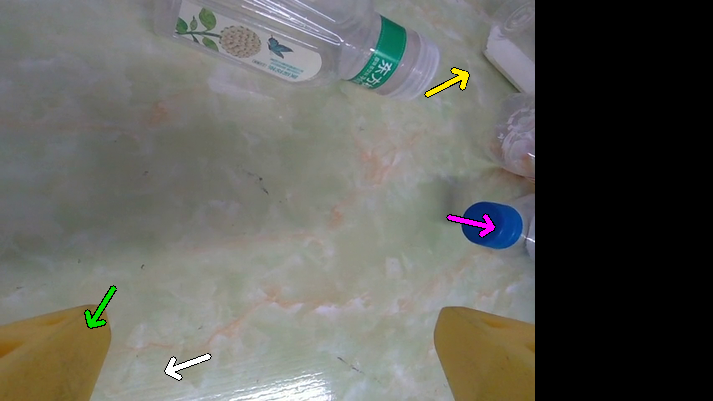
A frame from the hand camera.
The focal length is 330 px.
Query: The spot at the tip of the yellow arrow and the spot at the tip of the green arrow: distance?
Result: 325 mm
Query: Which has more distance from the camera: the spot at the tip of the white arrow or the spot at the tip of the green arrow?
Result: the spot at the tip of the white arrow
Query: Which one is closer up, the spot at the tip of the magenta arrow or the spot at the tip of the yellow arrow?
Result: the spot at the tip of the magenta arrow
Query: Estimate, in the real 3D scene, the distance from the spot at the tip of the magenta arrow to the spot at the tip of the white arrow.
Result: 211 mm
